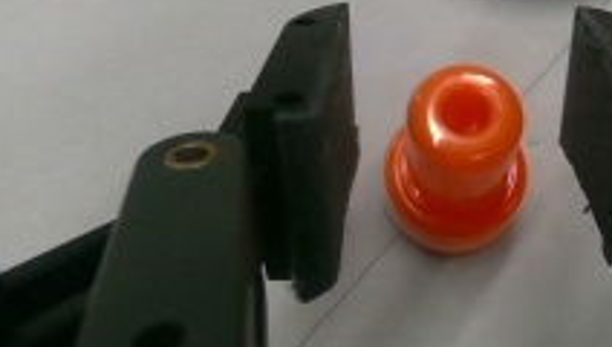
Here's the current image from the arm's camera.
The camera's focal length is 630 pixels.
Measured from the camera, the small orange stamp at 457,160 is 8.6 cm away.
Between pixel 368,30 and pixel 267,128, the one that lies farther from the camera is pixel 368,30.
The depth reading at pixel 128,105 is 14.1 cm.
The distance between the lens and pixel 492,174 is 8.9 cm.
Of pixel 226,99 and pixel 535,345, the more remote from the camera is pixel 226,99.
